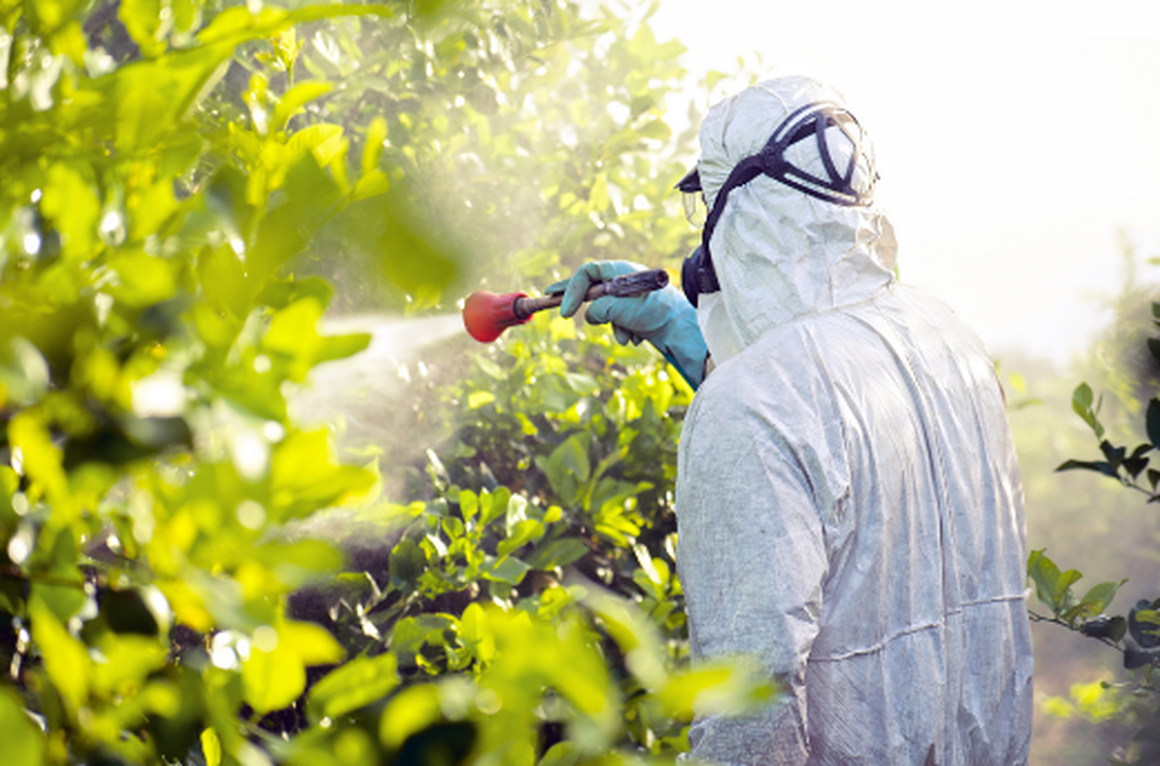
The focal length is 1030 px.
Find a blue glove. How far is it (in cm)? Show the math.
Location: (643, 316)
Opposite edges: (574, 274), (707, 356)
Apparent size = √((707 - 574)² + (356 - 274)²) = 156 px
True size ≈ 22.2 cm
Depth = focal length × true size / apparent size = 1030 × 22.2 / 156 = 146.6 cm
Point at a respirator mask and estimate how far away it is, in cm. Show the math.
Location: (781, 174)
Opposite edges: (681, 269), (856, 123)
Apparent size = √((856 - 681)² + (269 - 123)²) = 228 px
True size ≈ 24.1 cm
Depth = focal length × true size / apparent size = 1030 × 24.1 / 228 = 108.9 cm
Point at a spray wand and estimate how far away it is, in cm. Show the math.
Location: (523, 307)
Opposite edges: (463, 320), (667, 276)
Apparent size = √((667 - 463)² + (320 - 276)²) = 209 px
True size ≈ 27.7 cm
Depth = focal length × true size / apparent size = 1030 × 27.7 / 209 = 136.5 cm
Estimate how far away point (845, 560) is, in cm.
96.0
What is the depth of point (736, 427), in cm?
92.9
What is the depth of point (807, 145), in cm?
107.3
